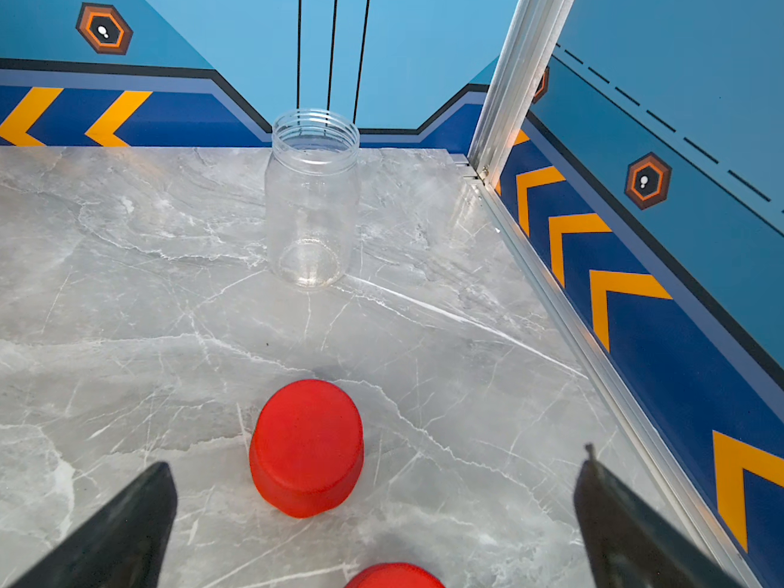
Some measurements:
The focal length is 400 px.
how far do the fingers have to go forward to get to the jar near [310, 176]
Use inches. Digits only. 8.3
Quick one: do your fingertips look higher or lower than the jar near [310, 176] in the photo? lower
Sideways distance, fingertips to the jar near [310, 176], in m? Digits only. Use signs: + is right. -0.048
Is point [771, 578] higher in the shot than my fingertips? no
